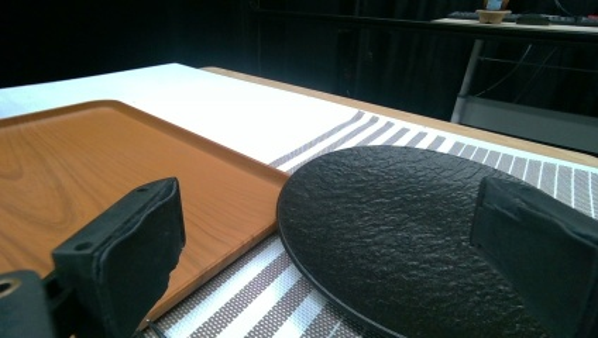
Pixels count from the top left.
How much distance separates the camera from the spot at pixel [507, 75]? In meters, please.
1.599m
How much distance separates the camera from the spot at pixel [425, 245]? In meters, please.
0.206m
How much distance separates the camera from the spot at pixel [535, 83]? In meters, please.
1.535m
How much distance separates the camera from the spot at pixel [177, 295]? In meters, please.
0.161m
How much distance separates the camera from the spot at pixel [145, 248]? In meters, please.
0.071m
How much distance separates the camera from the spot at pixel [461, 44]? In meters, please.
1.641m
